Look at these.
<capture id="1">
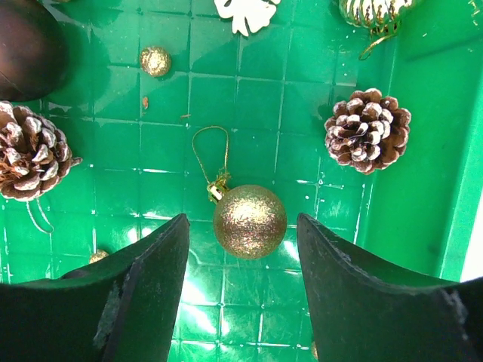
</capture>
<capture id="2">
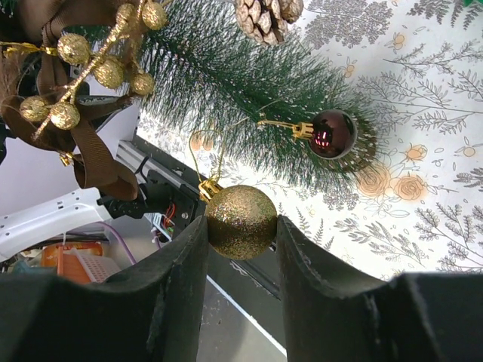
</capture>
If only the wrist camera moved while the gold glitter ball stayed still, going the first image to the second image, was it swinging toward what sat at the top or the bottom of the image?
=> the top
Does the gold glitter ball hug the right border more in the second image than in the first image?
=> no
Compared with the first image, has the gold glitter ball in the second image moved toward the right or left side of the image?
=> left
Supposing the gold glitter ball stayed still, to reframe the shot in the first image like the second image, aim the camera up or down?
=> up
